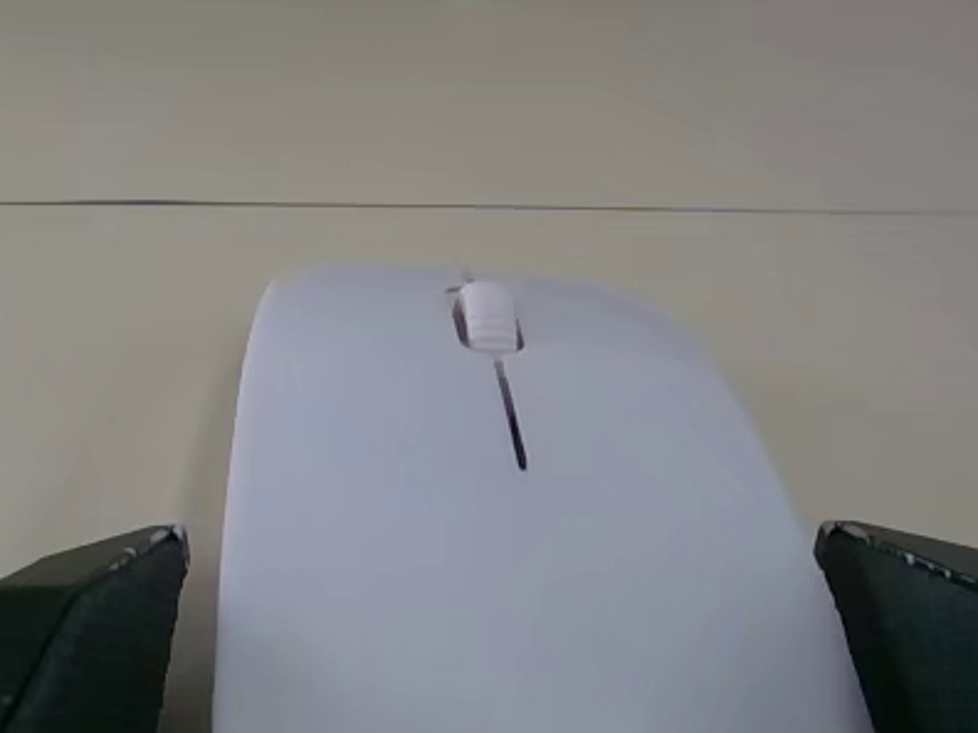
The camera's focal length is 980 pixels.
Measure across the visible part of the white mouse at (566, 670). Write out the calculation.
Actual size: about 5.6 cm
Opposite edges: (218, 670), (850, 670)
Apparent size = 850 - 218 = 632 px
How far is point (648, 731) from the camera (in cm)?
8.0
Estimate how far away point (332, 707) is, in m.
0.08
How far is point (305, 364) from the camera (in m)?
0.11
